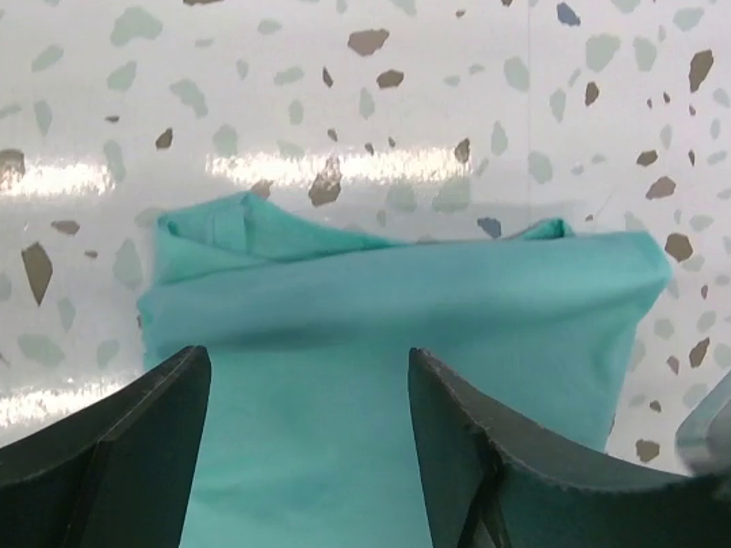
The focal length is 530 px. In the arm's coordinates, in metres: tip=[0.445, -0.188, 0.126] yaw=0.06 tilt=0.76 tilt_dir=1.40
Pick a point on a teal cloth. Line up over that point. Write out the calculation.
Teal cloth: pixel (307, 313)
Where the gripper would land: (276, 311)
Gap right in the picture ≈ 0.013 m
Gap up in the picture ≈ -0.001 m
Picture right, in the arm's axes = (cos(yaw), sin(yaw)) = (cos(0.06), sin(0.06)) = (0.998, 0.060)
Picture up, in the arm's axes = (-sin(yaw), cos(yaw)) = (-0.060, 0.998)
Move = gap right × picture right + gap up × picture up = 0.013 × (0.998, 0.060) + (-0.001) × (-0.060, 0.998) = (0.013, 0.000) m
New position = tip + move = (0.445, -0.188) + (0.013, 0.000) = (0.458, -0.188) m
Distance to move = √(0.013² + 0.000²) = 0.013 m
Already lined up (within 0.02 m)? 0.013 < 0.02, so yes
